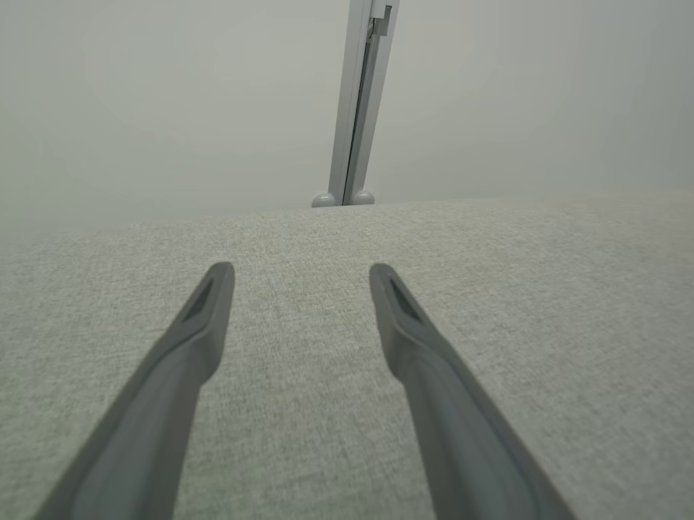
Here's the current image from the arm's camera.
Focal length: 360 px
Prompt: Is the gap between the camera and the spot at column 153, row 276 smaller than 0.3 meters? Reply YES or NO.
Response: YES

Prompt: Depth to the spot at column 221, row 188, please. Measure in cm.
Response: 48.7 centimeters

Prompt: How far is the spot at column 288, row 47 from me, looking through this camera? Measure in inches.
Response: 16.5 inches

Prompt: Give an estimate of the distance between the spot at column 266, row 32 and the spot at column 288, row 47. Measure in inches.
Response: 1.2 inches

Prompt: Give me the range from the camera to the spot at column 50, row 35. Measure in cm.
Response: 32.4 centimeters

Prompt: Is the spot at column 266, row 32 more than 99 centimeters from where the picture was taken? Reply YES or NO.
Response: NO

